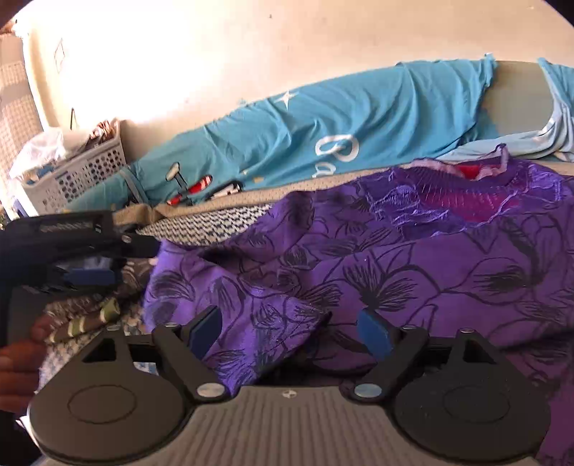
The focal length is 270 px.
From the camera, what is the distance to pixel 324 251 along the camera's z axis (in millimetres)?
250

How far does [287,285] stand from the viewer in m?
0.229

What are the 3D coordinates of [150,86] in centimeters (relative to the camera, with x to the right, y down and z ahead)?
(-38.7, -45.6, 57.5)

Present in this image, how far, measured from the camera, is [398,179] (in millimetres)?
291

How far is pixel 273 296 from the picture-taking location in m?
0.204

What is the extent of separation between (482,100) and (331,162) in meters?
0.260

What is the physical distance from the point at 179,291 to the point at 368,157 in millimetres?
317

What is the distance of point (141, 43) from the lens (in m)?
0.494

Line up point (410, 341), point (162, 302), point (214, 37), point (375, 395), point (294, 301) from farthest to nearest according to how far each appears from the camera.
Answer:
point (214, 37) > point (162, 302) > point (294, 301) > point (410, 341) > point (375, 395)

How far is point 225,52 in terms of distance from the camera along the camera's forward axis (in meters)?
0.457

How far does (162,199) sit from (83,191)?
27.4 centimetres

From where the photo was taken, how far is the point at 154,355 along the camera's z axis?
0.077 m

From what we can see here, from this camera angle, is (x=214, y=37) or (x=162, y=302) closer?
(x=162, y=302)

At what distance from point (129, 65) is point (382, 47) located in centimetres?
69.8

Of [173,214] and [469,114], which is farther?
[173,214]

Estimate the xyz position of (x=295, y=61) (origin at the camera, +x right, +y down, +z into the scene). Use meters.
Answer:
(0.012, -0.362, 0.424)

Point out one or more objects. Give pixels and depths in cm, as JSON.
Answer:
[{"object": "purple garment", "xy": [412, 272], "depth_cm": 19.2}]

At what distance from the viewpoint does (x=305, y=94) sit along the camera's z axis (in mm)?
389
